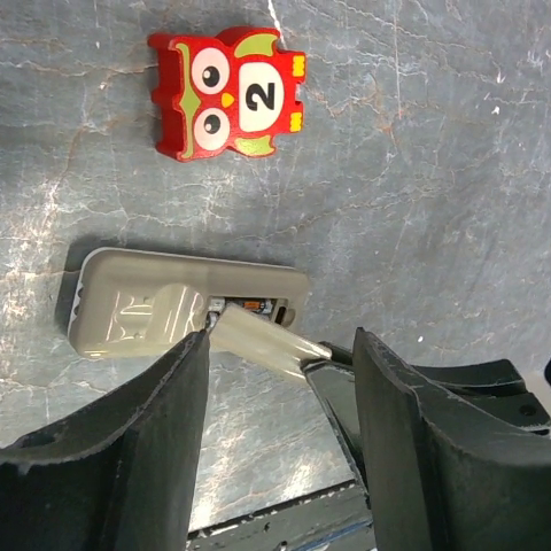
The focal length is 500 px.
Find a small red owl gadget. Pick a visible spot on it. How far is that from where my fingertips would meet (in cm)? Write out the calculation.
Where the fingertips would meet: at (280, 341), depth ≈ 14.9 cm
Small red owl gadget: at (224, 96), depth ≈ 20.7 cm
Ahead = object depth - fingertip depth = 20.7 - 14.9 = 5.8 cm
Right of the fingertips ≈ -2.4 cm
Down from the fingertips ≈ -9.4 cm
Distance = √(ahead² + right² + down²) = √(5.8² + (-2.4)² + (-9.4)²) = 11.3 cm
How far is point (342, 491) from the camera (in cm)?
46.6
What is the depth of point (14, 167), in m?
0.18
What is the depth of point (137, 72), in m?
0.20
